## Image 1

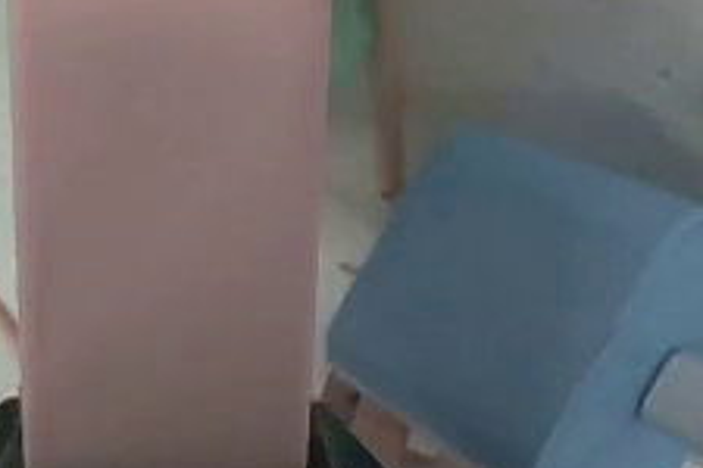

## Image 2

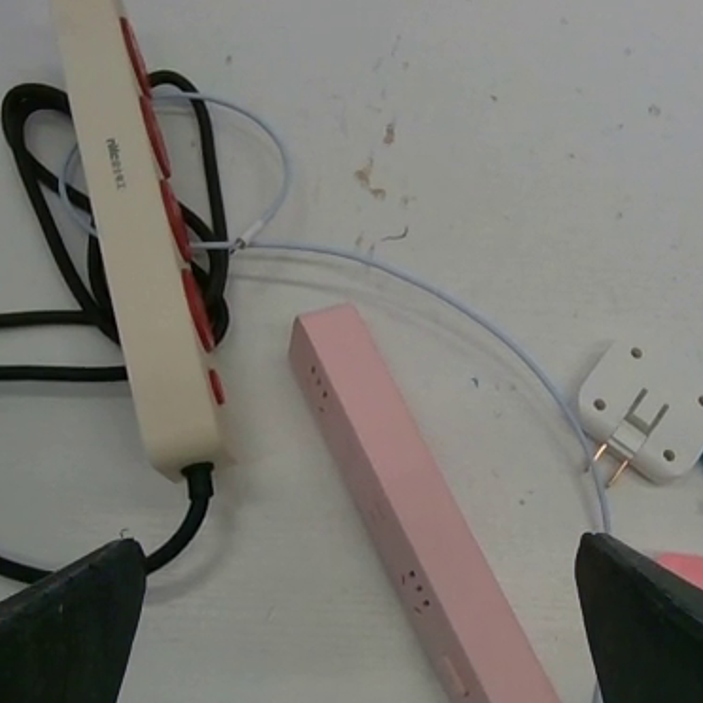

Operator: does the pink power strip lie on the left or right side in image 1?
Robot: left
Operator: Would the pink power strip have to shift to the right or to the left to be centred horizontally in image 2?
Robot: left
